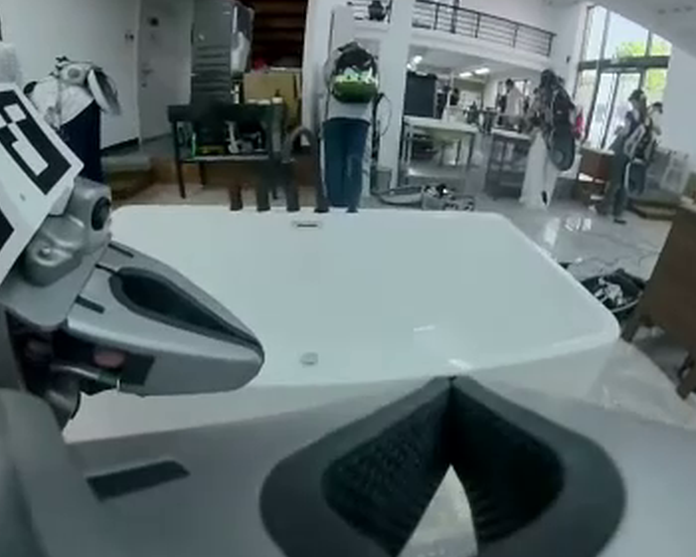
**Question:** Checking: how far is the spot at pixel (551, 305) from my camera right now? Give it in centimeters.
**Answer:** 63.1 cm.

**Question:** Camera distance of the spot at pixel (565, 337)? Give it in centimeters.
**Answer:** 53.3 cm.

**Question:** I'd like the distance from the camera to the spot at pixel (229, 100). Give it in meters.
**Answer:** 3.035 m.

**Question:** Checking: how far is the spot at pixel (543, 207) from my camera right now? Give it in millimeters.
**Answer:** 2815 mm.

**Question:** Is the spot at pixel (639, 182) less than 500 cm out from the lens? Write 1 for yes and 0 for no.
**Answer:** 1

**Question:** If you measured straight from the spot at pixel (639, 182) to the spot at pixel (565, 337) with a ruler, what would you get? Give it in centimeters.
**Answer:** 370.0 cm.

